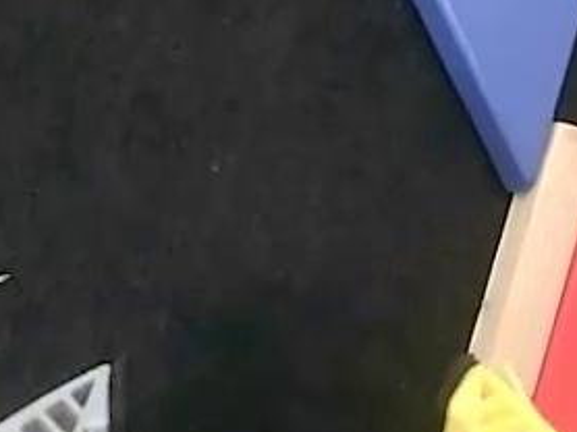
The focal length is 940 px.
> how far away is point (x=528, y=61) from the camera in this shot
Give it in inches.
6.8
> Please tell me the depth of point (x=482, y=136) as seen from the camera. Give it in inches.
6.7
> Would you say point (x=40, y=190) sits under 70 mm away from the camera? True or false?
false
